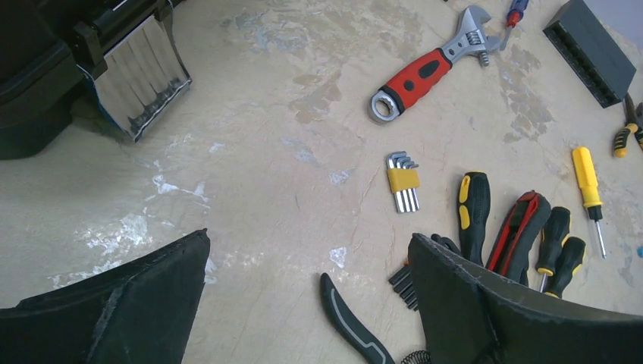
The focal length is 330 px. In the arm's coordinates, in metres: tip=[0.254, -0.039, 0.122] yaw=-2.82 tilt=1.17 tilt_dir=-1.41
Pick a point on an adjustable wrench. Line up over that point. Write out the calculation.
Adjustable wrench: at (413, 76)
Going straight down, the gripper lands at: (260, 257)
Gap right in the picture ≈ 0.144 m
Gap up in the picture ≈ 0.189 m
Picture right, in the arm's axes = (cos(yaw), sin(yaw)) = (cos(-2.82), sin(-2.82)) = (-0.949, -0.316)
Picture up, in the arm's axes = (-sin(yaw), cos(yaw)) = (0.316, -0.949)
Move = gap right · picture right + gap up · picture up = 0.144 · (-0.949, -0.316) + 0.189 · (0.316, -0.949) = (-0.077, -0.225) m
Goal = tip + move = (0.254, -0.039) + (-0.077, -0.225) = (0.177, -0.264) m
Length of the move = √((-0.077)² + (-0.225)²) = 0.238 m
Lined up to begin with (within 0.02 m)? 0.238 ≥ 0.02, so no
